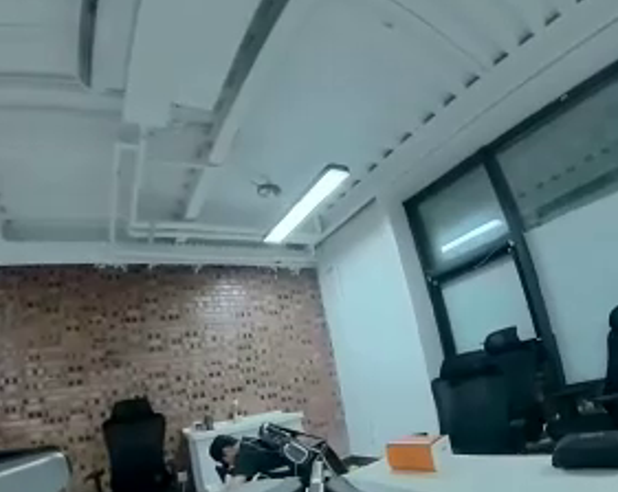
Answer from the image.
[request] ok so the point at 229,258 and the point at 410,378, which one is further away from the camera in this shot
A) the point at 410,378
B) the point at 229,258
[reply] B
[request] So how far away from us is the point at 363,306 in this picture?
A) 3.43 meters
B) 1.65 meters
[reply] A
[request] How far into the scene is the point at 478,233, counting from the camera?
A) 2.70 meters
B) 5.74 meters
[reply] A
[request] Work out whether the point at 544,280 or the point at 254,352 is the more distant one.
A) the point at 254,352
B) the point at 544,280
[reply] A
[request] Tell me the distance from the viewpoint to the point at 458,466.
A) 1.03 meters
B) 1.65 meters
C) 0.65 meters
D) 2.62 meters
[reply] C
